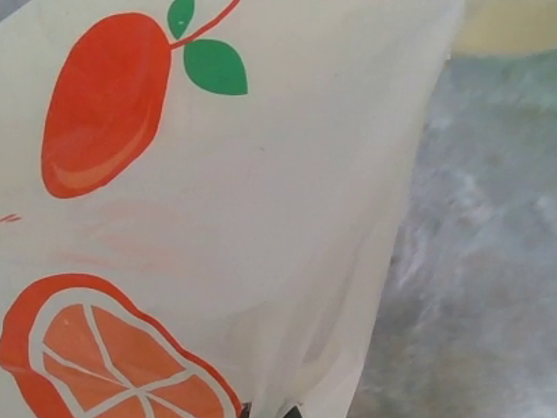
what depth is pixel [109, 384] at
Measure in millimetres.
about 119 millimetres
How far back from the lens is pixel [503, 238]? Measure in millimetres.
about 266 millimetres
Please tell me whether pixel [368, 31] or pixel [482, 138] is farther from the camera.
pixel [482, 138]
How far away does pixel [454, 147] sit from the point where this was shot? Measure in millimetres.
about 274 millimetres
What's the distance from my viewpoint to pixel [510, 233]? Measure in millimetres.
about 266 millimetres
Quick one: depth of pixel [12, 341]? Measure in millimetres.
about 125 millimetres
How much is the distance from pixel [482, 138] to pixel [454, 147]? Measure in millimetres.
about 15 millimetres
